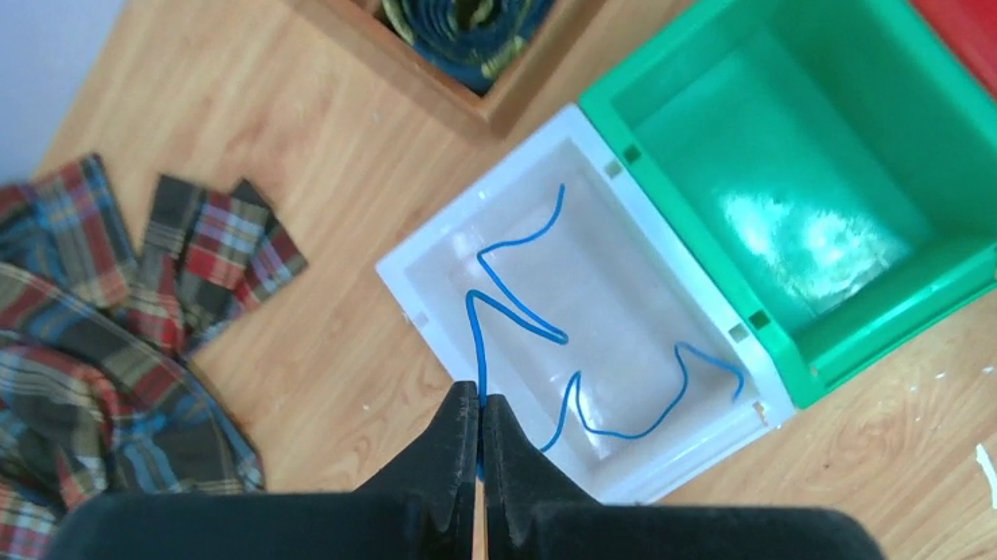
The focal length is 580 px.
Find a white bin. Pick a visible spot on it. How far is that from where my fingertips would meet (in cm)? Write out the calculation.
Where the fingertips would meet: at (481, 401), depth ≈ 14.9 cm
White bin: at (610, 279), depth ≈ 33.1 cm
Forward = object depth - fingertip depth = 33.1 - 14.9 = 18.2 cm
Right of the fingertips ≈ 7.3 cm
Down from the fingertips ≈ -4.7 cm
Distance = √(forward² + right² + down²) = √(18.2² + 7.3² + (-4.7)²) = 20.2 cm
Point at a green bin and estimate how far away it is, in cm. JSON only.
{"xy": [837, 168], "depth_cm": 30.0}
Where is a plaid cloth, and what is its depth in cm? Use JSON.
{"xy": [72, 413], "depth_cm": 37.7}
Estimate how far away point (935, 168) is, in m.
0.259
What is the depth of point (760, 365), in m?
0.246
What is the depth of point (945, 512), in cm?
30.1
